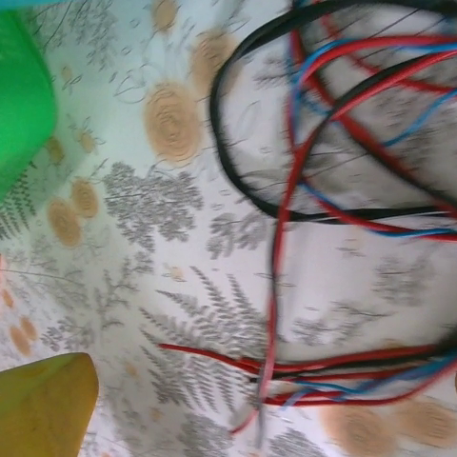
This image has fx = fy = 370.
Assess: does a 6 centimetres forward motion of the gripper take the fingertips past the green basket seen at <9, 89>?
(1) No
(2) Yes
1
If the gripper were moved to the right, would it end up farther from the green basket seen at <9, 89>?
(1) Yes
(2) No
1
